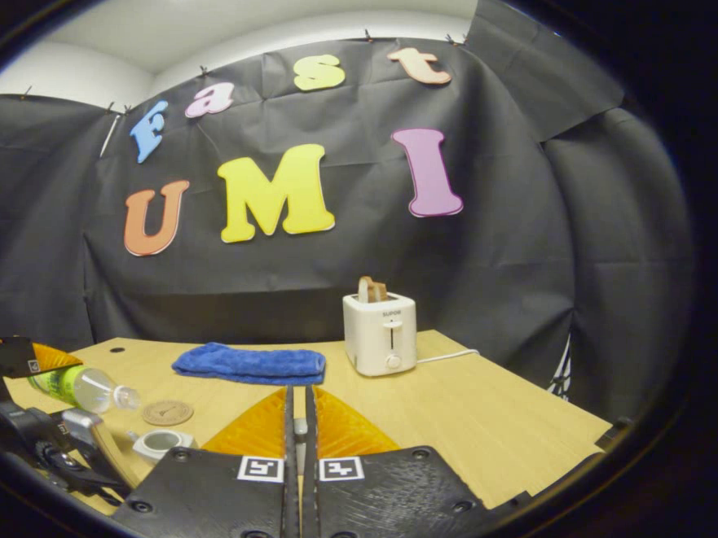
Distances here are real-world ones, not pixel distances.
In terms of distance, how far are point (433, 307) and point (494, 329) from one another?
200 millimetres

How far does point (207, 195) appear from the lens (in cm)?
72.8

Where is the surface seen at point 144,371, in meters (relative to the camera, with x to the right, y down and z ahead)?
(-0.502, 0.292, 0.428)

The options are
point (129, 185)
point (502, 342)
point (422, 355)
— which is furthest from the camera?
point (129, 185)

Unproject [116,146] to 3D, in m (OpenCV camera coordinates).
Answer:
(-1.180, -0.748, 0.755)

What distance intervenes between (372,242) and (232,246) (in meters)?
0.41

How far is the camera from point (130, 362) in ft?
1.53

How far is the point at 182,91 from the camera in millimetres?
786

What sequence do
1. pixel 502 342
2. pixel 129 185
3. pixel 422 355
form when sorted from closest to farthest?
pixel 422 355 < pixel 502 342 < pixel 129 185

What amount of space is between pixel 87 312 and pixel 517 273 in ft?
5.22

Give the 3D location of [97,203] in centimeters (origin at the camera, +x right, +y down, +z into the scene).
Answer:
(-117.1, -36.3, 70.9)

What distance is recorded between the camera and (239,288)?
69.5 cm

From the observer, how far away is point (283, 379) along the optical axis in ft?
1.48

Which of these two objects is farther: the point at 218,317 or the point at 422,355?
the point at 218,317

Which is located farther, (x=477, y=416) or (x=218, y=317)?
(x=218, y=317)

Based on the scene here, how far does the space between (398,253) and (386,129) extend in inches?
17.57

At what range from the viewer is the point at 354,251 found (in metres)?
0.70

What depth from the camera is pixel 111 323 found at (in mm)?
682

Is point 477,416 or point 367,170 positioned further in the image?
point 367,170

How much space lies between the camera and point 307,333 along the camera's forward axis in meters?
0.71

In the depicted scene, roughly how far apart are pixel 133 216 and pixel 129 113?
884 mm

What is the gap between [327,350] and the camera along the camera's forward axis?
64.2 centimetres

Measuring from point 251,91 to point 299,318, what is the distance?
1021mm
